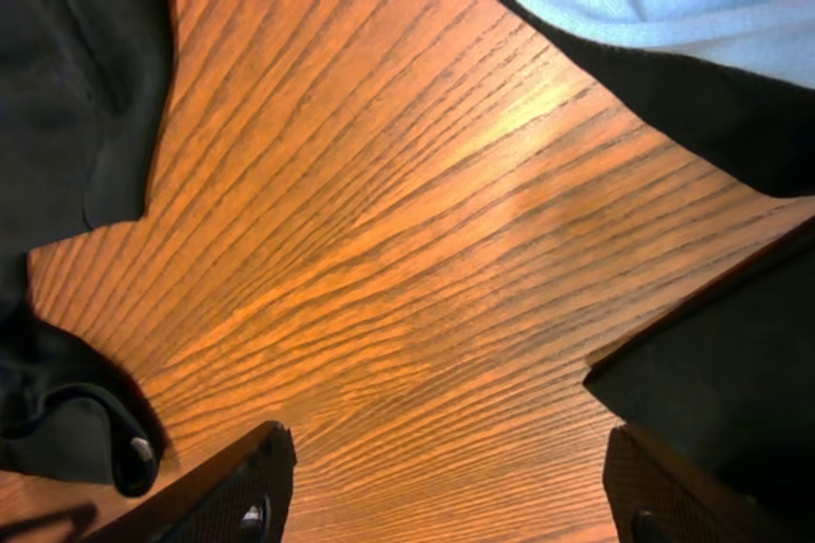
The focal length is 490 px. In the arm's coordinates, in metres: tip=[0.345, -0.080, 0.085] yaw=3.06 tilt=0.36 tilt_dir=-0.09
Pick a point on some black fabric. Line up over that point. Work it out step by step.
Black fabric: at (68, 55)
Going straight down, the gripper lands at: (543, 263)
Offset right in the image ≈ -0.222 m
Offset up in the image ≈ 0.068 m
Image right, in the arm's axes = (cos(yaw), sin(yaw)) = (cos(3.06), sin(3.06)) = (-0.997, 0.082)
Image up, in the arm's axes = (-sin(yaw), cos(yaw)) = (-0.082, -0.997)
Move = offset right × image right + offset up × image up = -0.222 × (-0.997, 0.082) + 0.068 × (-0.082, -0.997) = (0.216, -0.086) m
Goal = tip + move = (0.345, -0.080) + (0.216, -0.086) = (0.561, -0.166) m
Length of the move = √(0.216² + (-0.086)²) = 0.232 m
Lined up already (within 0.02 m)? 0.232 ≥ 0.02, so no
